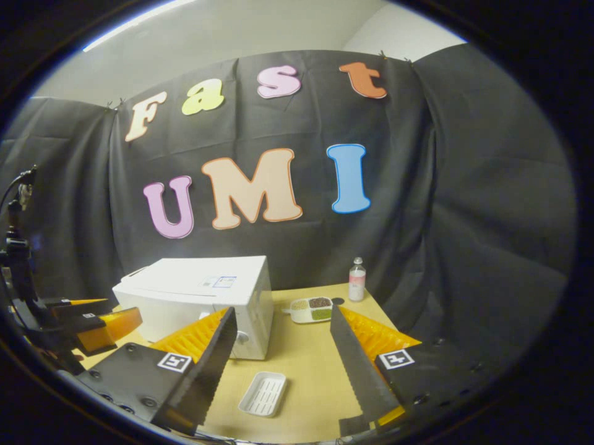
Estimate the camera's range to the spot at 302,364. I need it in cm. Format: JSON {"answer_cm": 38.3}
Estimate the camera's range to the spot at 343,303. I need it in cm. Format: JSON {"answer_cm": 66.5}
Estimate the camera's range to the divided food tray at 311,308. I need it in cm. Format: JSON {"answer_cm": 64.5}
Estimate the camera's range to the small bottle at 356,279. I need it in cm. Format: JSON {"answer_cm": 65.3}
